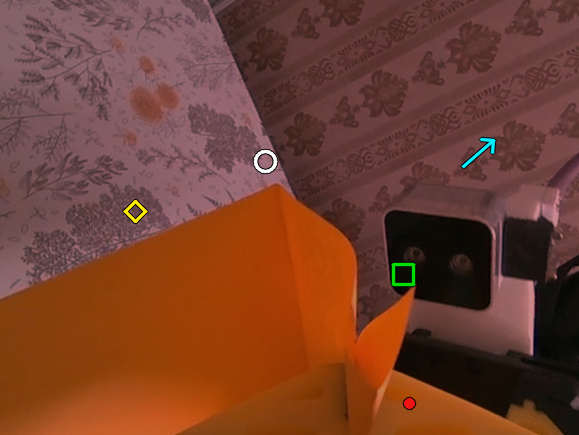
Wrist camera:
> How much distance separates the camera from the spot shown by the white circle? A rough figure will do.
That's 706mm.
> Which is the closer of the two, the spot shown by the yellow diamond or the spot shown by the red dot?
The spot shown by the red dot is nearer the lens.
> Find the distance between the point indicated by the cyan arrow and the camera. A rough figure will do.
It's roughly 662mm from the lens.
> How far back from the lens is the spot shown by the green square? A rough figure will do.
The depth is 199mm.
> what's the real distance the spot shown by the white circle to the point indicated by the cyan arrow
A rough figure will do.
Close to 304mm.
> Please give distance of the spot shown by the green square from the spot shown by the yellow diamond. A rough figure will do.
It's about 343mm.
